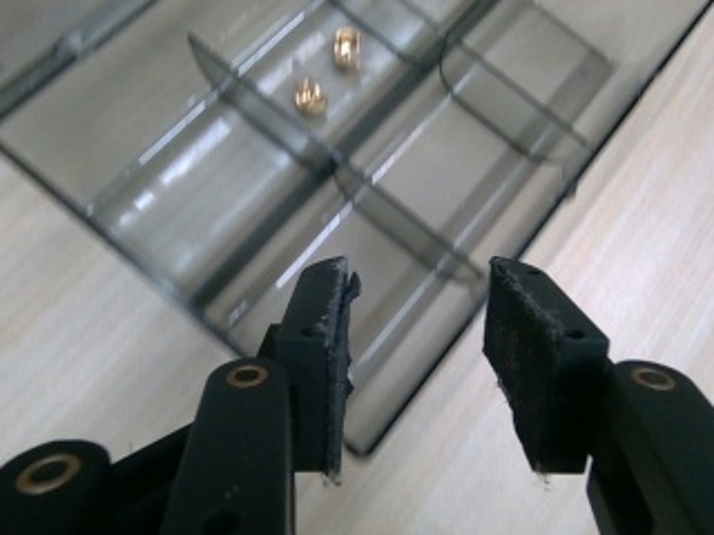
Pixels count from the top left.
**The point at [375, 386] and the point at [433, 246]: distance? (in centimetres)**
about 5.3cm

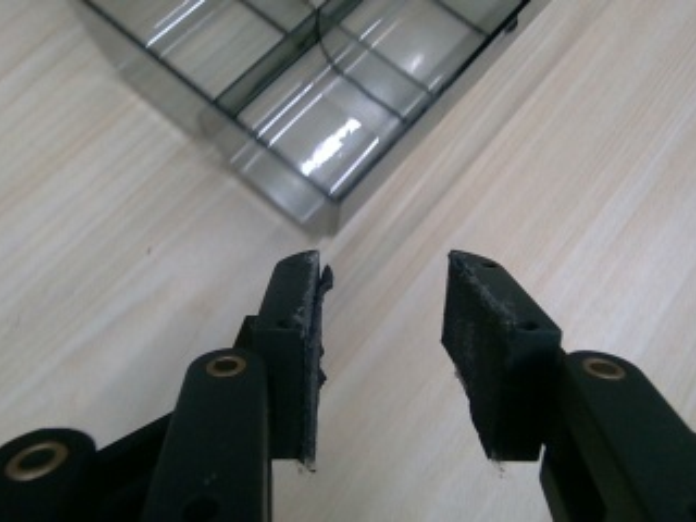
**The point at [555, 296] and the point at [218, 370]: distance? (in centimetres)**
about 14.5cm

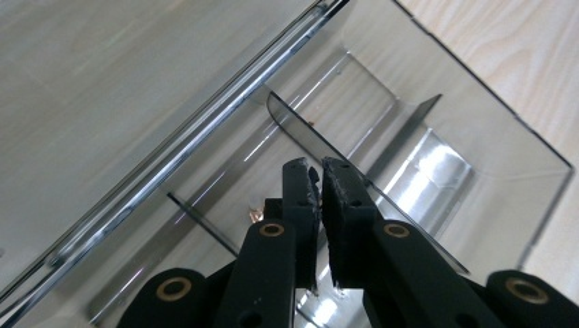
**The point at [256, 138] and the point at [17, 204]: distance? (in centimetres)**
about 10.5cm

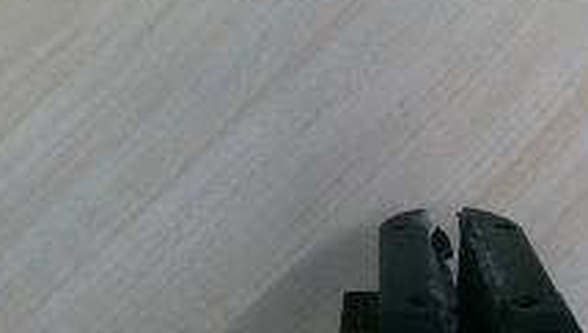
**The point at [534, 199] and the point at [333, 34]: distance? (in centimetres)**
about 5.4cm

